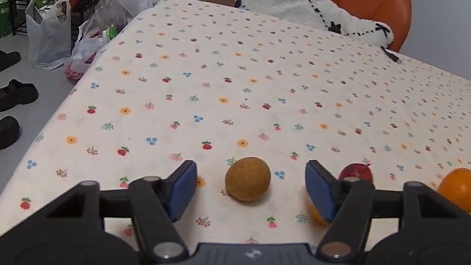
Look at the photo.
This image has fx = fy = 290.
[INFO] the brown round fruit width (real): 1.1 in
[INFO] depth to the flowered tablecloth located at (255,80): 11.0 in
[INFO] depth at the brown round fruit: 6.2 in
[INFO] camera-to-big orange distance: 6.9 in
